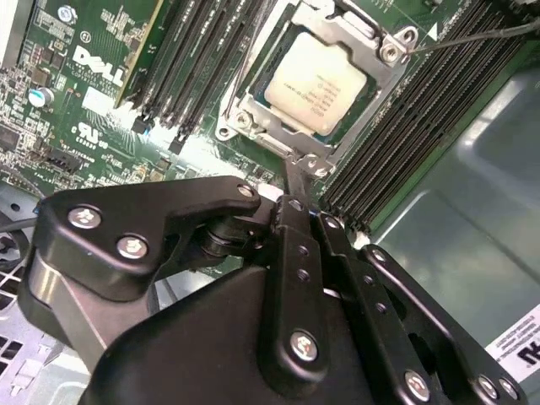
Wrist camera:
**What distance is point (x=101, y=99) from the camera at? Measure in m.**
The camera is 0.182 m from point (x=101, y=99).

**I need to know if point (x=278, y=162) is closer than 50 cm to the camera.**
Yes.

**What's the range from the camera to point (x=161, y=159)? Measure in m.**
Depth: 0.199 m.

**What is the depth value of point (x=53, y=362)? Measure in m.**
Maybe 0.155 m.

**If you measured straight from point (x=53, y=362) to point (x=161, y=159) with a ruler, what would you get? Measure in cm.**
The distance is about 11.6 cm.

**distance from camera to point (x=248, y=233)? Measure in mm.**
114 mm or so.

